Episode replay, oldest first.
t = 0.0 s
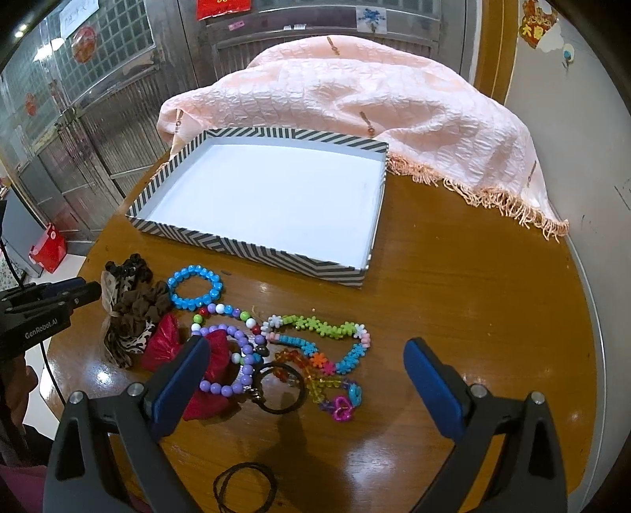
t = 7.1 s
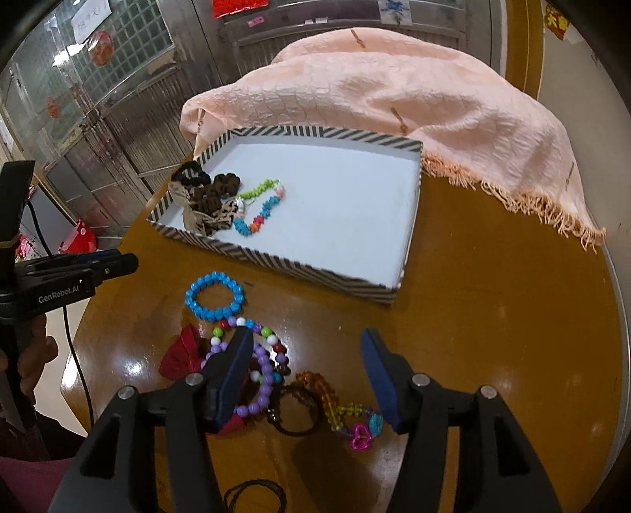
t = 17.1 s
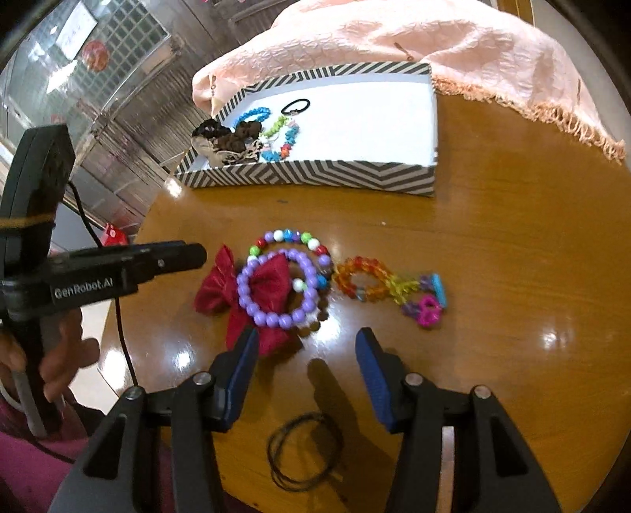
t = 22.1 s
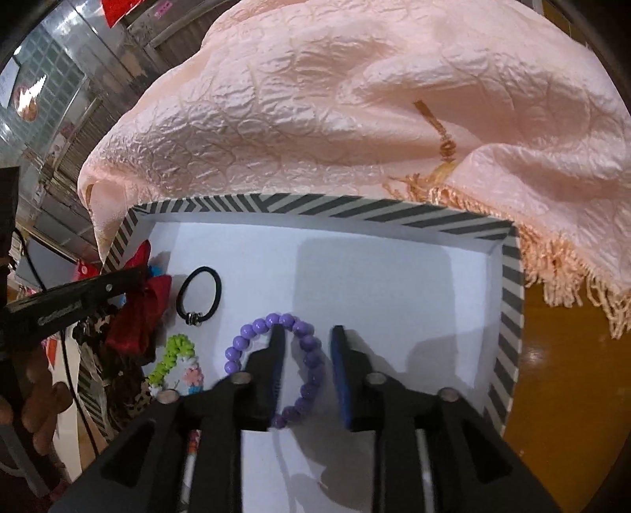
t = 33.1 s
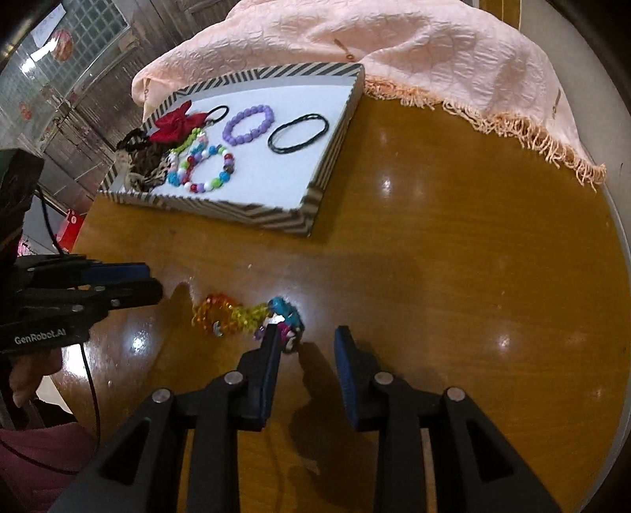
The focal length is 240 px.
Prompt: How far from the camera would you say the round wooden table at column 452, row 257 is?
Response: 0.147 m.

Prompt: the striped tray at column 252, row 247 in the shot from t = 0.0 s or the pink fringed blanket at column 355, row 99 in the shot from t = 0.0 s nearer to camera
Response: The striped tray.

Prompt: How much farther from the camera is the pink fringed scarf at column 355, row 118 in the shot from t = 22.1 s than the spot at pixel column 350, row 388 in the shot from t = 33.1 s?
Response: 0.047 m.

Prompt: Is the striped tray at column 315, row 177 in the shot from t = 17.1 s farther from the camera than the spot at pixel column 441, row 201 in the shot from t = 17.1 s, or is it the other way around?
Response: The striped tray at column 315, row 177 in the shot from t = 17.1 s.

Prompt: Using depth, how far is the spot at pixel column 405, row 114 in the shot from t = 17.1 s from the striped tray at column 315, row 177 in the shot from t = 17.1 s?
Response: 0.145 m.

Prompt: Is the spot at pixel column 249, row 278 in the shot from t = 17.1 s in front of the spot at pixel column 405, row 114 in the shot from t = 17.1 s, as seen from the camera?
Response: Yes.

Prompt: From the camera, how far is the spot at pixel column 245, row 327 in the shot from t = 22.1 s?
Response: 0.143 m.

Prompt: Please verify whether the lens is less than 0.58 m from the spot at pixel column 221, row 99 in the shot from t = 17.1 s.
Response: Yes.

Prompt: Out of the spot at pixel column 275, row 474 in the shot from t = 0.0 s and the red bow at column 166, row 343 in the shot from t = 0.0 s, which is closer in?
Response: The spot at pixel column 275, row 474 in the shot from t = 0.0 s.

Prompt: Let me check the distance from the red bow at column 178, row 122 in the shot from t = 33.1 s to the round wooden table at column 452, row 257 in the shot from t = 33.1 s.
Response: 0.360 m.

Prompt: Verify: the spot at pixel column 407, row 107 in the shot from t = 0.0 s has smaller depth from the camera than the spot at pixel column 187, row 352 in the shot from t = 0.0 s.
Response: No.

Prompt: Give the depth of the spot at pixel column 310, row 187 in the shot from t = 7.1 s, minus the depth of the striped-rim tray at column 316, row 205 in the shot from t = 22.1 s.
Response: 0.164 m.

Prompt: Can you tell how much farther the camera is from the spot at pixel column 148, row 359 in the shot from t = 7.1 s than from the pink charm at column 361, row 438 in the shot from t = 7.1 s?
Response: 0.067 m.

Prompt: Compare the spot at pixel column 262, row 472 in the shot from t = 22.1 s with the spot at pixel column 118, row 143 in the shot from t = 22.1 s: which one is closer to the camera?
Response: The spot at pixel column 262, row 472 in the shot from t = 22.1 s.

